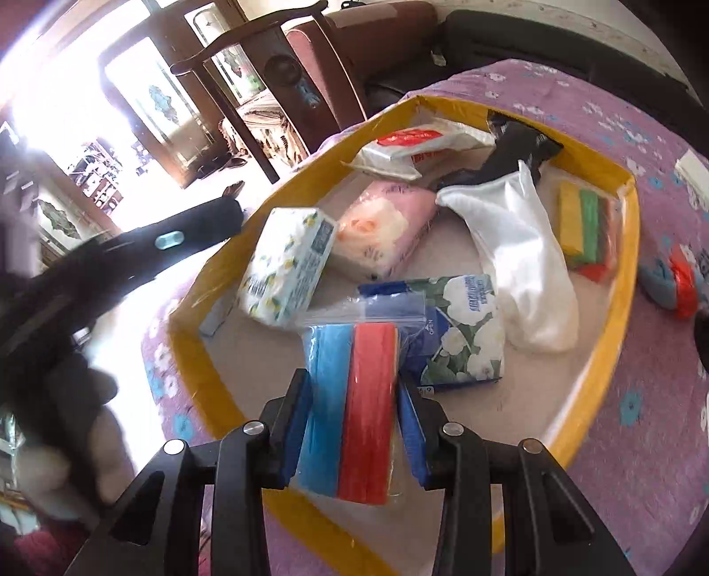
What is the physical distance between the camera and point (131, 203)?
2.61m

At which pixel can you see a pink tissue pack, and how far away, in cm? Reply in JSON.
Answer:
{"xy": [383, 228], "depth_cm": 16.0}

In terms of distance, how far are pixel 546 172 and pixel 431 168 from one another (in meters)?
0.10

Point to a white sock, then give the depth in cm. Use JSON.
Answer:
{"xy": [523, 257], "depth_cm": 12.0}

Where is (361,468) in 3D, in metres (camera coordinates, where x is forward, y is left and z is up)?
(0.096, -0.005, -0.066)

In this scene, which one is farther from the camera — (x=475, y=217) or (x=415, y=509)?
(x=475, y=217)

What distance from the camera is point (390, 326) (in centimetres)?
11.4

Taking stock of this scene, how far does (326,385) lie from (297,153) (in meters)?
1.75

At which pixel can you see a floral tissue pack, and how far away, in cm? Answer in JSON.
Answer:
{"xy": [461, 332], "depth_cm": 11.7}

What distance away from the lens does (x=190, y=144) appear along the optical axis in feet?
7.04

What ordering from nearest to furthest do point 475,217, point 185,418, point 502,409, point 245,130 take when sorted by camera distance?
point 502,409 < point 475,217 < point 185,418 < point 245,130

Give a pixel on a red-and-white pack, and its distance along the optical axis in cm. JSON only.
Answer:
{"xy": [412, 144], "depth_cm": 16.6}

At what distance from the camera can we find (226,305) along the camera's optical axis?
193 millimetres

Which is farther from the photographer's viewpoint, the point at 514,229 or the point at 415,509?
the point at 514,229

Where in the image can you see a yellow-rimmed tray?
[621, 284]

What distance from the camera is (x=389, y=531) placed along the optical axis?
0.337 feet

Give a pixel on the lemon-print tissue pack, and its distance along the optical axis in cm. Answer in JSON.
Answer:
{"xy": [286, 262], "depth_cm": 15.2}

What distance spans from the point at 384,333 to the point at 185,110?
10.055 feet

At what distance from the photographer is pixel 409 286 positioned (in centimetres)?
13.4

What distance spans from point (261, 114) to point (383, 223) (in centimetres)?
163.5

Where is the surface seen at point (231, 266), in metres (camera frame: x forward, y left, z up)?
(0.187, 0.088, 0.029)

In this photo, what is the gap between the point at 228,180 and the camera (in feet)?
6.46

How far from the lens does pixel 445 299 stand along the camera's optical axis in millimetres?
124
